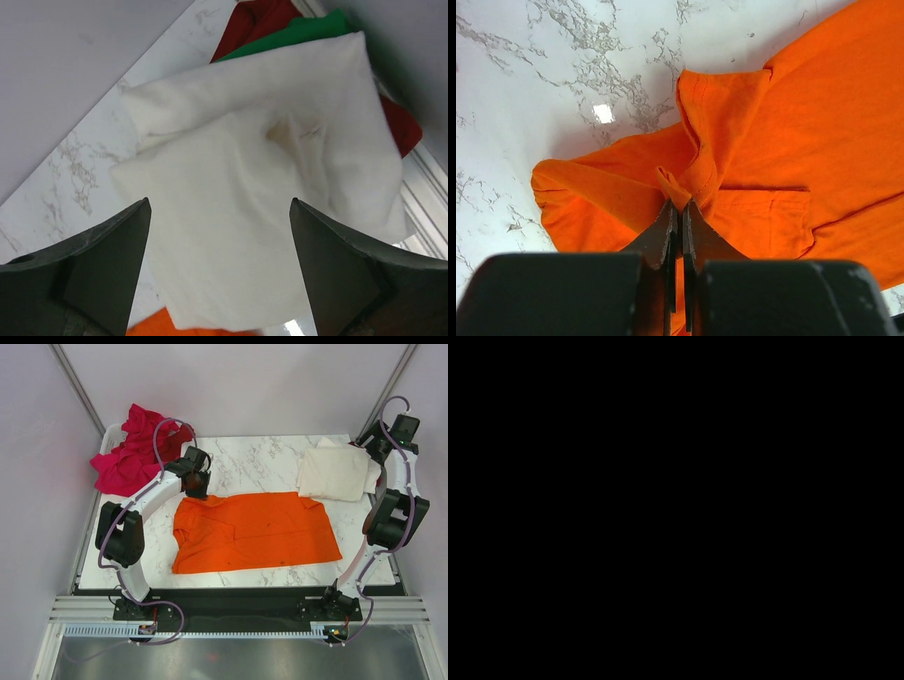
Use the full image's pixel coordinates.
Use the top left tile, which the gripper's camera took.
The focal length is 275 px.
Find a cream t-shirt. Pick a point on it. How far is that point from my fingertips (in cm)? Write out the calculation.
Where the fingertips would meet: pixel (219, 207), depth: about 14.9 cm
Cream t-shirt: pixel (265, 175), depth: about 19.8 cm
Ahead = object depth - fingertip depth = 19.8 - 14.9 = 4.9 cm
Right of the fingertips: about 3.3 cm
Down from the fingertips: about -1.6 cm
Distance = sqrt(ahead^2 + right^2 + down^2) = sqrt(4.9^2 + 3.3^2 + (-1.6)^2) = 6.1 cm
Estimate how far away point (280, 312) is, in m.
0.245
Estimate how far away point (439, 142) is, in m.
0.247
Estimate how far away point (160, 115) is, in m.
0.281
